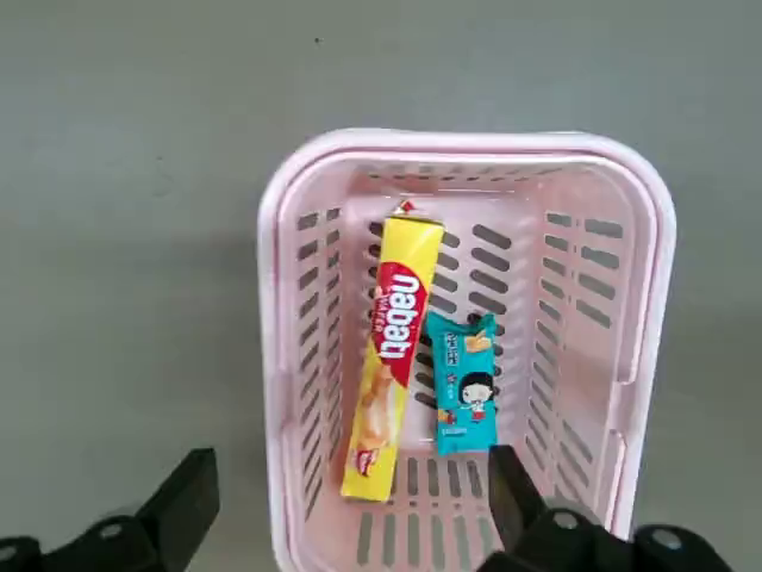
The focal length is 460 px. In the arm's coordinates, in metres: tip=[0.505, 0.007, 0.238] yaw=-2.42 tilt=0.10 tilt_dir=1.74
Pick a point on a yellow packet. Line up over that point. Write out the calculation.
Yellow packet: at (392, 347)
Spot straight below the gripper: (381, 329)
Offset right in the picture: about 0.006 m
Offset up in the picture: about -0.011 m
Picture right, in the arm's axes = (cos(yaw), sin(yaw)) = (cos(-2.42), sin(-2.42)) = (-0.751, -0.661)
Picture up, in the arm's axes = (-sin(yaw), cos(yaw)) = (0.661, -0.751)
Move = offset right * picture right + offset up * picture up = 0.006 * (-0.751, -0.661) + (-0.011) * (0.661, -0.751) = (-0.012, 0.004) m
Goal = tip + move = (0.505, 0.007) + (-0.012, 0.004) = (0.493, 0.011) m
Distance to move = sqrt((-0.012)^2 + 0.004^2) = 0.013 m
Lined up already (within 0.02 m)? 0.013 < 0.02, so yes
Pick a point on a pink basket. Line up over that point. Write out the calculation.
Pink basket: at (280, 356)
Spot straight below the gripper: (381, 329)
Offset right in the picture: about -0.049 m
Offset up in the picture: about 0.002 m
Picture right, in the arm's axes = (cos(yaw), sin(yaw)) = (cos(-2.42), sin(-2.42)) = (-0.751, -0.661)
Picture up, in the arm's axes = (-sin(yaw), cos(yaw)) = (0.661, -0.751)
Move = offset right * picture right + offset up * picture up = -0.049 * (-0.751, -0.661) + 0.002 * (0.661, -0.751) = (0.038, 0.031) m
Goal = tip + move = (0.505, 0.007) + (0.038, 0.031) = (0.543, 0.038) m
Distance to move = sqrt(0.038^2 + 0.031^2) = 0.049 m
Lined up already (within 0.02 m)? 0.049 >= 0.02, so no
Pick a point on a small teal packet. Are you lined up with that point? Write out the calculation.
Small teal packet: at (466, 383)
Spot straight below the gripper: (381, 329)
Offset right in the picture: about 0.063 m
Offset up in the picture: about -0.060 m
Picture right, in the arm's axes = (cos(yaw), sin(yaw)) = (cos(-2.42), sin(-2.42)) = (-0.751, -0.661)
Picture up, in the arm's axes = (-sin(yaw), cos(yaw)) = (0.661, -0.751)
Move = offset right * picture right + offset up * picture up = 0.063 * (-0.751, -0.661) + (-0.060) * (0.661, -0.751) = (-0.087, 0.003) m
Goal = tip + move = (0.505, 0.007) + (-0.087, 0.003) = (0.418, 0.010) m
Distance to move = sqrt((-0.087)^2 + 0.003^2) = 0.087 m
Lined up (within 0.02 m)? 0.087 >= 0.02, so no
